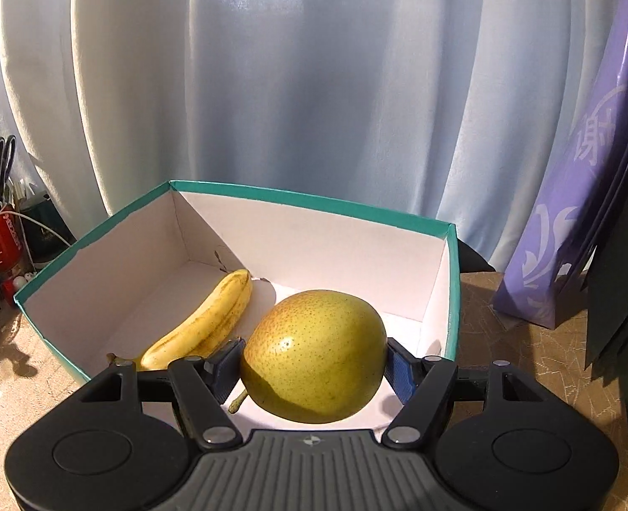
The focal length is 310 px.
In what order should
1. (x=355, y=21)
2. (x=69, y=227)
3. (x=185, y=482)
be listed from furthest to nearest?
(x=69, y=227), (x=355, y=21), (x=185, y=482)

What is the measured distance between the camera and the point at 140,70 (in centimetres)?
28.1

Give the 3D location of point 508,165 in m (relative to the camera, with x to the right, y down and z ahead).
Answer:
(0.263, -0.125, 0.355)

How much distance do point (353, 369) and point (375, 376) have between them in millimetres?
13

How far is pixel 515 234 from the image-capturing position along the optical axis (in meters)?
0.426

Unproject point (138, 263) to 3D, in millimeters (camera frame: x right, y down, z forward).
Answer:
(-182, 7, 290)

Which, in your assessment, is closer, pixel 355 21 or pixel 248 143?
pixel 355 21

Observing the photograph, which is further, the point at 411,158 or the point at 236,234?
the point at 411,158

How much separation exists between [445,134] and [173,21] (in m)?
0.360

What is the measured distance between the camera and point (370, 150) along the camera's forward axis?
0.382 metres

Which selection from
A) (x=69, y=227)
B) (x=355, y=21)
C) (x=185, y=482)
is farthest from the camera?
(x=69, y=227)

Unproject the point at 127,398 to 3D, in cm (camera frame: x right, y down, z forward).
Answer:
(-4.7, 3.6, 6.3)

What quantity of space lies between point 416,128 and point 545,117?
186 millimetres

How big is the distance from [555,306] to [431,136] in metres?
0.250

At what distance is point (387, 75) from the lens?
0.318 meters

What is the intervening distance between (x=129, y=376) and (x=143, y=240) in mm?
254

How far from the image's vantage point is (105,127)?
0.957ft

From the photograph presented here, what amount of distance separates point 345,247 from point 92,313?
24.3cm

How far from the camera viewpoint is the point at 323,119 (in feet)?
1.164

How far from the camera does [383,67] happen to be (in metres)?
0.313

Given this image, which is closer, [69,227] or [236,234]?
[236,234]

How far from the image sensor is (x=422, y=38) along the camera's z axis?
28.1 centimetres

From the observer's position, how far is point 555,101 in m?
0.279
